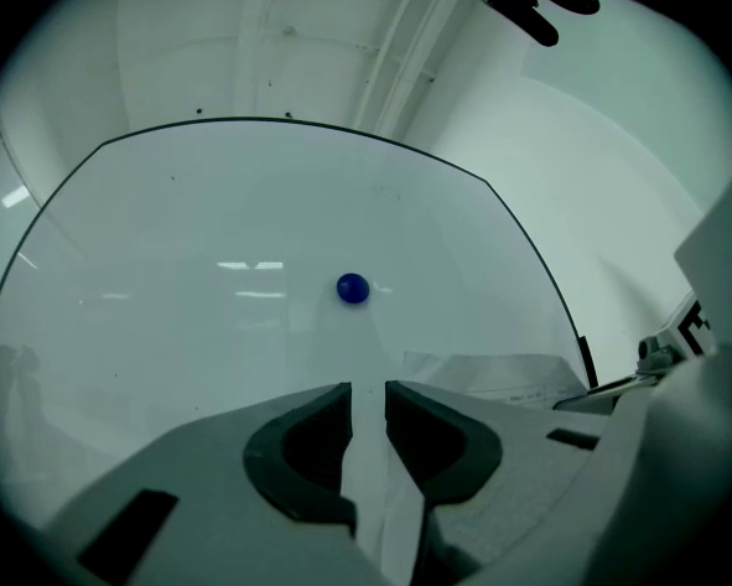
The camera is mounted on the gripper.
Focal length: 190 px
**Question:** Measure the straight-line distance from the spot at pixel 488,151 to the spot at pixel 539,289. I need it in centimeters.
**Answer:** About 128.8 cm.

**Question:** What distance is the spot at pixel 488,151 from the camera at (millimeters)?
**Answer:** About 941 mm.

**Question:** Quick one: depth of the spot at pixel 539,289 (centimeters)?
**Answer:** About 24.2 cm.

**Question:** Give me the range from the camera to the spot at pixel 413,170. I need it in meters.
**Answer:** About 0.277 m.

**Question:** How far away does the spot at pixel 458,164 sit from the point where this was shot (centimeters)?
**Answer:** About 120.9 cm.

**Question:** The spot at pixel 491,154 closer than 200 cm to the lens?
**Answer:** Yes.

